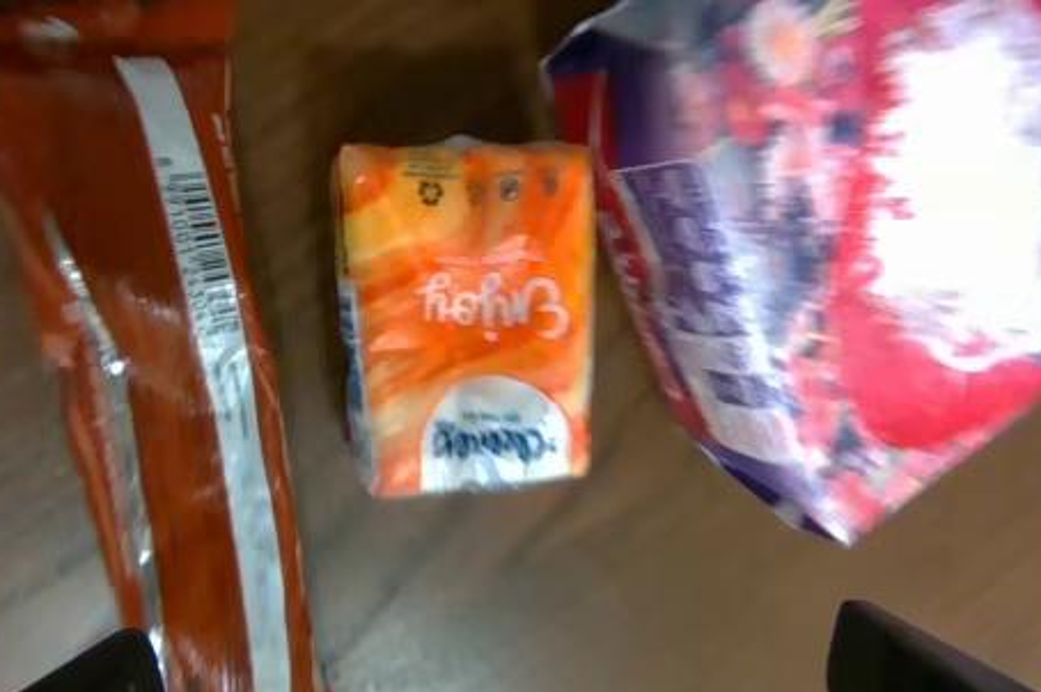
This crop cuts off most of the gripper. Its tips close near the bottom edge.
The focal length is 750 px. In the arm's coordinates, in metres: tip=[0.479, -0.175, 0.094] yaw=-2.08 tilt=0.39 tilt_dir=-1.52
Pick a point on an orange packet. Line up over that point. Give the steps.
Orange packet: pixel (464, 214)
Spot straight below the gripper: (363, 494)
Offset right in the image ≈ 0.019 m
Offset up in the image ≈ 0.060 m
Image right, in the arm's axes = (cos(yaw), sin(yaw)) = (cos(-2.08), sin(-2.08)) = (-0.487, -0.873)
Image up, in the arm's axes = (-sin(yaw), cos(yaw)) = (0.873, -0.487)
Move = offset right × image right + offset up × image up = 0.019 × (-0.487, -0.873) + 0.060 × (0.873, -0.487) = (0.043, -0.046) m
New position = tip + move = (0.479, -0.175) + (0.043, -0.046) = (0.522, -0.221) m
Length of the move = √(0.043² + (-0.046)²) = 0.063 m
Lined up before moving (within 0.02 m)? 0.063 ≥ 0.02, so no
